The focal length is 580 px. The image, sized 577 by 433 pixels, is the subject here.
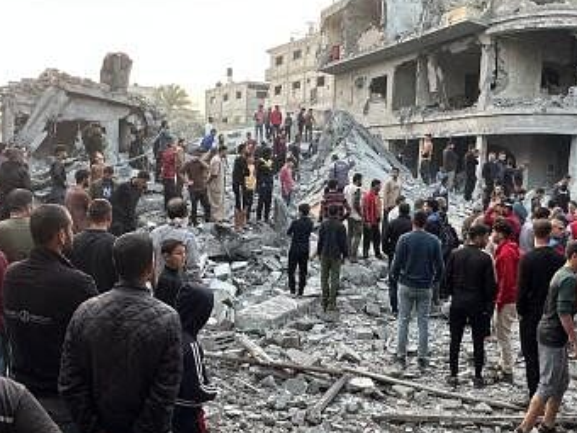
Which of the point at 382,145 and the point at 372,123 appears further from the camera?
the point at 372,123

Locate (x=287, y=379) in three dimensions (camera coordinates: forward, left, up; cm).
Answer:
(659, 1, -185)

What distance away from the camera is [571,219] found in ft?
35.0

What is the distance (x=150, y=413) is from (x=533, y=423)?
3.89m

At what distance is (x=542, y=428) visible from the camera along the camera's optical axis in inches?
207

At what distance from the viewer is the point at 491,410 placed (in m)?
6.04

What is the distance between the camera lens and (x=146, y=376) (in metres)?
2.79

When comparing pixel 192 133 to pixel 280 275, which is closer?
pixel 280 275

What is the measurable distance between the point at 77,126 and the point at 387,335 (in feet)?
55.2

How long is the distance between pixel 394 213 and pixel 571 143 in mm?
15888

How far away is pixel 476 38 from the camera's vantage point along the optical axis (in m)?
24.5

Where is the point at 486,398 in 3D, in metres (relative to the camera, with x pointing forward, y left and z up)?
(6.29, -2.15, -1.97)

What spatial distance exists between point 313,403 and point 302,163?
16481 millimetres

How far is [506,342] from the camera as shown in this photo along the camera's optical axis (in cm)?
697

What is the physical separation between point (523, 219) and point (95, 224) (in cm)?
873

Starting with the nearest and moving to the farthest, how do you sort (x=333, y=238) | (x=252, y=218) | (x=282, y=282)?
1. (x=333, y=238)
2. (x=282, y=282)
3. (x=252, y=218)

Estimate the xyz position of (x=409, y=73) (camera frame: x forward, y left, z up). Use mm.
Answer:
(30060, -6277, 7368)

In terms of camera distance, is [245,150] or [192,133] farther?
[192,133]

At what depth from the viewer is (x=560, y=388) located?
511 cm

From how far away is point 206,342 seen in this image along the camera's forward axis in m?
7.55

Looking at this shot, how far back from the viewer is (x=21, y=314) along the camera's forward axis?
129 inches

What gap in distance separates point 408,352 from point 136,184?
4614 mm

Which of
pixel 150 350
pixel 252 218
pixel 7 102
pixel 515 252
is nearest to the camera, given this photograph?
pixel 150 350
